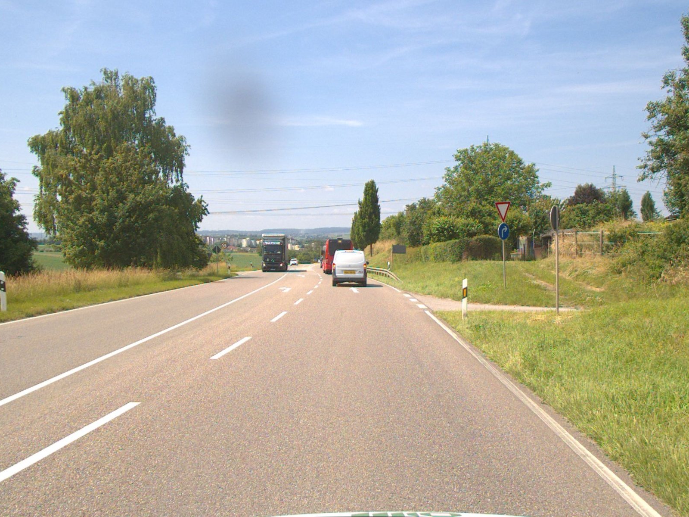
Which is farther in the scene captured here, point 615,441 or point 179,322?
point 179,322

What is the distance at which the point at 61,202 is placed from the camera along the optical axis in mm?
49305

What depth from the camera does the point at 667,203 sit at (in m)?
41.6

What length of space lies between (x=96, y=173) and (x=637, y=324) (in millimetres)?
36456

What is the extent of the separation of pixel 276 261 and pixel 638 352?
223 ft

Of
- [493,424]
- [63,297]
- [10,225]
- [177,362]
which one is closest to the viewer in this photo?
[493,424]

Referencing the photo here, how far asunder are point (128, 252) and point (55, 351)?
30.6 metres

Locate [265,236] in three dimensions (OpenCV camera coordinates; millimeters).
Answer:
(-8920, -2372, 79325)

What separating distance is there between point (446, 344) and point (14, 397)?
7.42m

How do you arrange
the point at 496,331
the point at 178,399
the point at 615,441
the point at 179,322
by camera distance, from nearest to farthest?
1. the point at 615,441
2. the point at 178,399
3. the point at 496,331
4. the point at 179,322

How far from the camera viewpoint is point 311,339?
43.7 feet

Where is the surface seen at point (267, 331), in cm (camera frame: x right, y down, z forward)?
(-161, 147, 1462)

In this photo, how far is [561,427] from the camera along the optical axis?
20.6ft

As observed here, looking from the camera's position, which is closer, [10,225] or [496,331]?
[496,331]

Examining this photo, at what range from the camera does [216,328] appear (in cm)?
1530

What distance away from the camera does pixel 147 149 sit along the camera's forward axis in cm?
5349

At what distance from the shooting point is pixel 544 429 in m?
6.34

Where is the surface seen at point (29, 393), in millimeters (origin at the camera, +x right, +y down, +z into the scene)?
(-3562, 1459, 8027)

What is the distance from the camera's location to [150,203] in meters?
41.6

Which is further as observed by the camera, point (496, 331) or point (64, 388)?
point (496, 331)

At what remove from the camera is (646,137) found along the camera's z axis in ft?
81.3

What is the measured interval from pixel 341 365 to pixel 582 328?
230 inches

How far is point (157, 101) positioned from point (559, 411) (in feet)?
166
